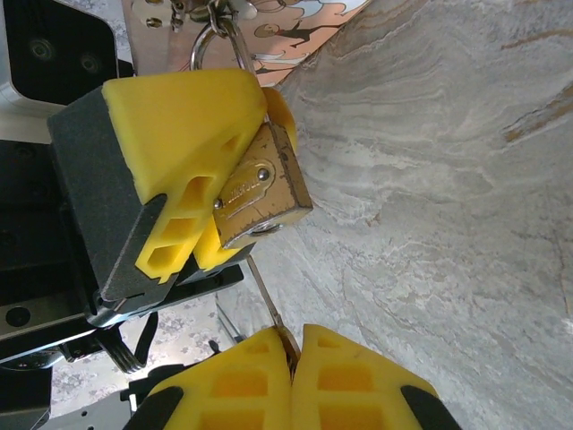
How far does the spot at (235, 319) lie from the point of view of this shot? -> 53.1 centimeters.
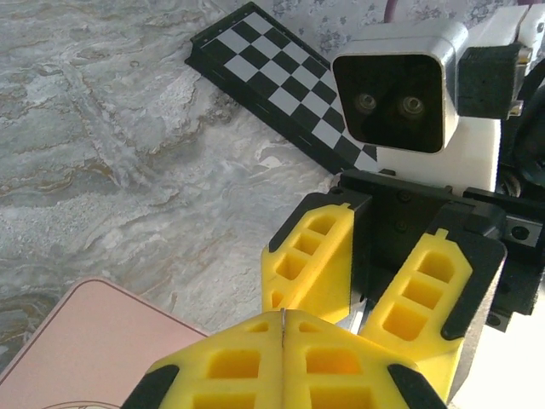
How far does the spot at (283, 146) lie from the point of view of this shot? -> 50.5 centimeters.
